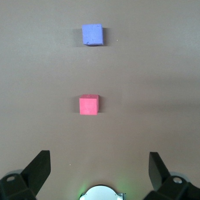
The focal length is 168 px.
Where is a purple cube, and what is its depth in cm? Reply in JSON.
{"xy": [92, 34], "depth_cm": 52.4}
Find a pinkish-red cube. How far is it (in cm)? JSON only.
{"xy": [88, 104], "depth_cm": 58.1}
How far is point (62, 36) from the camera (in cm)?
58.5
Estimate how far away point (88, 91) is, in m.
0.628
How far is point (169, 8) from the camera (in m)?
0.555
